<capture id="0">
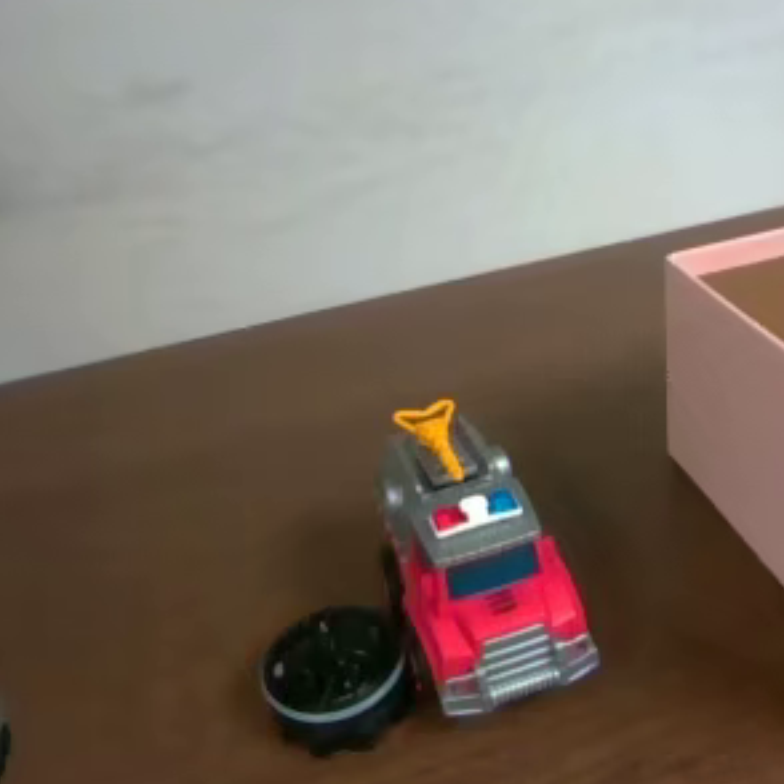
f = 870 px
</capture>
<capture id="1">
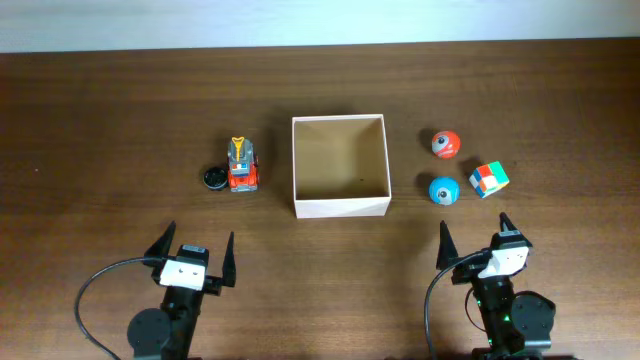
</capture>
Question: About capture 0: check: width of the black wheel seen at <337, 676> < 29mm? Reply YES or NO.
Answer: NO

